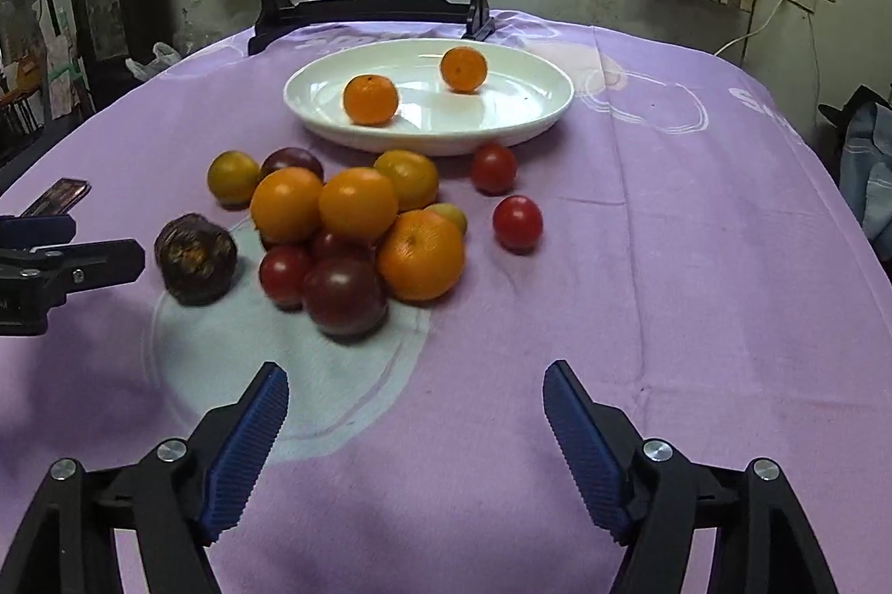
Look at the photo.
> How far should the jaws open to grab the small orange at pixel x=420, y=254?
about 3.9 cm
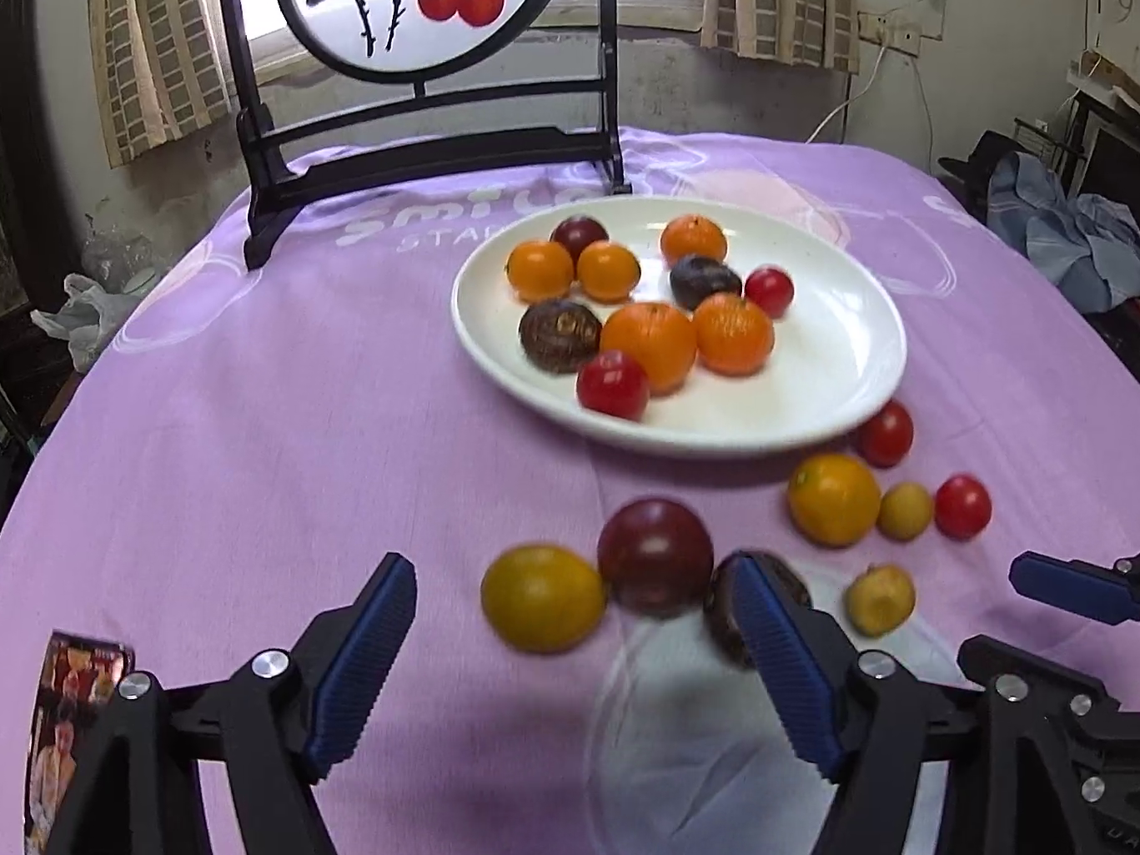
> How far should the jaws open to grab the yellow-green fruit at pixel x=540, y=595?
about 4.1 cm
